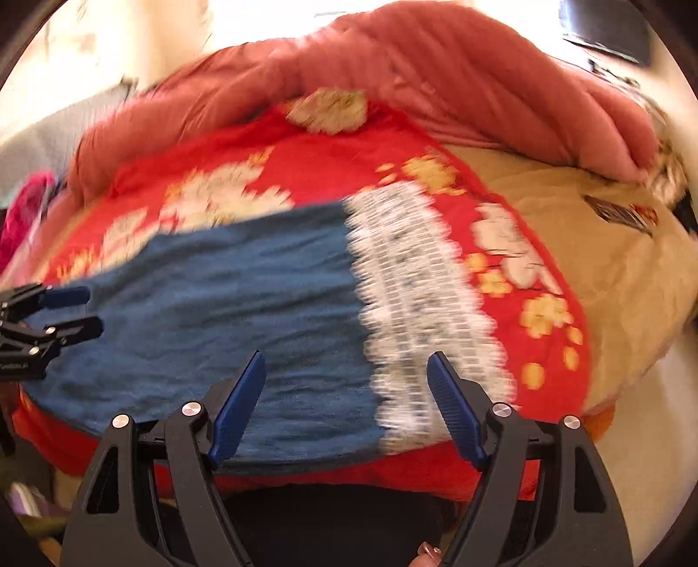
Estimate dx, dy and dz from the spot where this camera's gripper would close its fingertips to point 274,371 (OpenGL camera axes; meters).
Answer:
(-0.040, -0.009, -0.006)

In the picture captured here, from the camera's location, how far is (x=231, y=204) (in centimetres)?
30.6

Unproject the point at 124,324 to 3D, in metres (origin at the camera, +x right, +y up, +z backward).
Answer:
(-0.192, -0.033, -0.171)

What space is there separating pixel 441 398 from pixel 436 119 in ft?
1.58

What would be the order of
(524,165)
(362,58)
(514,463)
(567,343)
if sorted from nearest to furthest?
(514,463), (567,343), (524,165), (362,58)

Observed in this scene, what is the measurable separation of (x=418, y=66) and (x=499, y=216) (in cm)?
38.5

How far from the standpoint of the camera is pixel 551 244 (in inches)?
8.03

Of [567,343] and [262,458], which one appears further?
[567,343]

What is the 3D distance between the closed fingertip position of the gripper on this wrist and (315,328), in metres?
0.03

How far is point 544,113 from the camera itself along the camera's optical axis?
10.21 inches

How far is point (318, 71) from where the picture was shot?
42.4cm

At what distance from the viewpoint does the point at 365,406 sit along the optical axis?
12.4 centimetres

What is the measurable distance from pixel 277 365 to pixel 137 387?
0.11 meters

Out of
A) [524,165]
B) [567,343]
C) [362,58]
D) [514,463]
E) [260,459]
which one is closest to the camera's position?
[514,463]

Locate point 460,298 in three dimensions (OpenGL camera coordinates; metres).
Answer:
(0.065, -0.007, -0.143)

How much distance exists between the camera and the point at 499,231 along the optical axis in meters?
0.20

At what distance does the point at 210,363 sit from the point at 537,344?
204mm

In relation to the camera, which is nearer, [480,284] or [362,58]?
[480,284]

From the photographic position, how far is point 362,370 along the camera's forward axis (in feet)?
0.44

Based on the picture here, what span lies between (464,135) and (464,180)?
0.589 feet

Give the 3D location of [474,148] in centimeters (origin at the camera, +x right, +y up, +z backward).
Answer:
(22.6, 24.3, -38.8)

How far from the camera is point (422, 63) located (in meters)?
0.35

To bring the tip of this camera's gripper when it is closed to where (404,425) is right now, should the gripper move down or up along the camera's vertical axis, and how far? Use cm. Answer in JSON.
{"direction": "down", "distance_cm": 3.1}

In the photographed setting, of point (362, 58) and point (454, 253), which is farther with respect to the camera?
point (362, 58)

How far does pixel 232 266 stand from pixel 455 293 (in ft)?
0.52

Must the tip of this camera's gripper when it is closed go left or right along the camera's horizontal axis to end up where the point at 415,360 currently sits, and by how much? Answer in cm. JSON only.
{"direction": "right", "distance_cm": 3.4}

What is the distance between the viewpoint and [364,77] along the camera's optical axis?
1.411ft
